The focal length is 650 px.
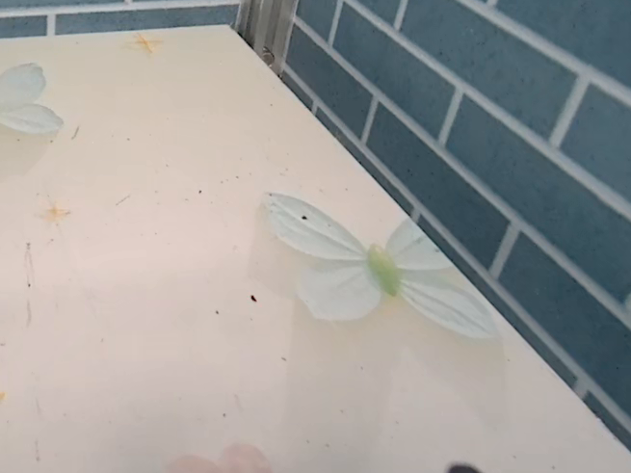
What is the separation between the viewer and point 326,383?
289 mm

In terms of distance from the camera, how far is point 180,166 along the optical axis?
0.37 m

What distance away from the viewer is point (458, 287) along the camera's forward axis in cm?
35.5

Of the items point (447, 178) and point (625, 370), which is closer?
point (625, 370)

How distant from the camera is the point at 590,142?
363mm

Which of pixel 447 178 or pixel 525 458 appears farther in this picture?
pixel 447 178

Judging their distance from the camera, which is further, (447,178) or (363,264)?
(447,178)

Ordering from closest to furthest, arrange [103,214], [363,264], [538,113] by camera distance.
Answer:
[103,214]
[363,264]
[538,113]

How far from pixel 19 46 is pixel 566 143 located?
0.33 m

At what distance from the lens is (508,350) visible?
1.095 feet

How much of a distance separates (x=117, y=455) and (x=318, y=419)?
0.08 metres

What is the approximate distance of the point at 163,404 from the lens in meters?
0.26

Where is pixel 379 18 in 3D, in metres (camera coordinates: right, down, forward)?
(0.040, -0.137, 0.460)

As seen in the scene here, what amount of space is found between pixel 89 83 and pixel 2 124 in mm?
77

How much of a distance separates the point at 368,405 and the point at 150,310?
0.09m

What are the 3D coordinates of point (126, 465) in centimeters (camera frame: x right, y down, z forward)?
(-6.6, 7.5, 23.2)

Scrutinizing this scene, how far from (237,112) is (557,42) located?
6.77 inches

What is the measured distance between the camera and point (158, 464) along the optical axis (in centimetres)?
23.6

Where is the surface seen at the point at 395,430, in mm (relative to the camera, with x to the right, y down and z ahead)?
(25, 66, 283)

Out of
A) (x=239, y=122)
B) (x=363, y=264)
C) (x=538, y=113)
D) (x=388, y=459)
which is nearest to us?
(x=388, y=459)

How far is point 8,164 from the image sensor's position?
32.5 cm

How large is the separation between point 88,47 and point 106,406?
287 mm

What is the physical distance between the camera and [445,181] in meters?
0.44
